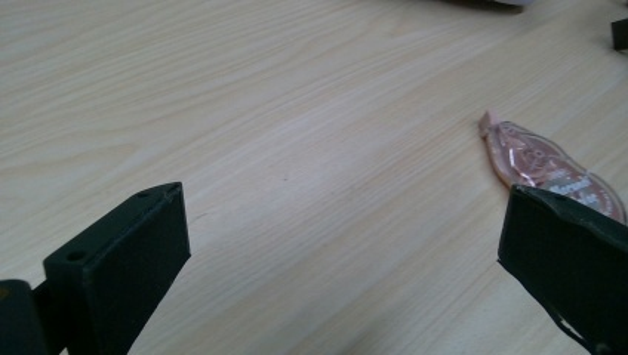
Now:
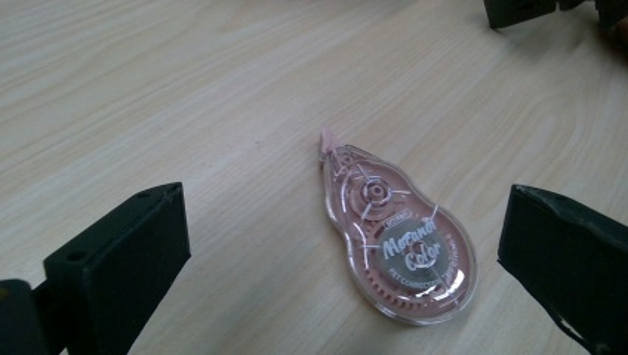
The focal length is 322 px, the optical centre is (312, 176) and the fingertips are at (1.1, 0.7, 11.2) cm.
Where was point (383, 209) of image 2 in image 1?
[542, 169]
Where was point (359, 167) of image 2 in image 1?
[520, 138]
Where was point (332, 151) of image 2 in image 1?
[498, 124]
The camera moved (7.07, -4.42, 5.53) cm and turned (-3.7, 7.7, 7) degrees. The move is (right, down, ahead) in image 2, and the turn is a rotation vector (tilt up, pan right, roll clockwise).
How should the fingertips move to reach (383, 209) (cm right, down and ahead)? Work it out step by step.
Same point in image 1: (542, 169)
Lens distortion: small
With the camera's turn undone = (542, 169) rotated by (3.7, -7.7, -7) degrees = (480, 126)
Parallax in x = 480 - 383 = 97 px
Pixels from centre = 480 - 312 = 168 px
Depth = (focal length * move right - pixels from centre * move ahead) / parallax = (322 * 7.07 - 168 * 5.53) / 97 = (2276.54 - 929.04) / 97 = 1347.5 / 97 = 13.9 cm
Right of the camera = (x - centre x) * depth / focal length = (383 - 312) * 13.9 / 322 = 3.1 cm
Down from the camera = (y - centre y) * depth / focal length = (209 - 176) * 13.9 / 322 = 1.4 cm
From the fingertips = (right, down, depth) - fingertips = (3.1, 1.4, 13.9) - (1.1, 0.7, 11.2) = (2.0, 0.7, 2.7) cm
Would the fingertips close on that exact spot? no
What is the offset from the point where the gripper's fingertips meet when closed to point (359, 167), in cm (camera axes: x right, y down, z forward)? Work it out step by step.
Same point in image 1: (520, 138)
Lens distortion: small
With the camera's turn undone = (520, 138) rotated by (3.7, -7.7, -7) degrees = (458, 99)
Parallax in x = 458 - 359 = 99 px
Pixels from centre = 458 - 312 = 146 px
Depth = (focal length * move right - pixels from centre * move ahead) / parallax = (322 * 7.07 - 146 * 5.53) / 99 = (2276.54 - 807.38) / 99 = 1469.16 / 99 = 14.8 cm
Right of the camera = (x - centre x) * depth / focal length = (359 - 312) * 14.8 / 322 = 2.2 cm
Down from the camera = (y - centre y) * depth / focal length = (167 - 176) * 14.8 / 322 = -0.4 cm
From the fingertips = (right, down, depth) - fingertips = (2.2, -0.4, 14.8) - (1.1, 0.7, 11.2) = (1.1, -1.1, 3.6) cm
Would the fingertips close on that exact spot? no
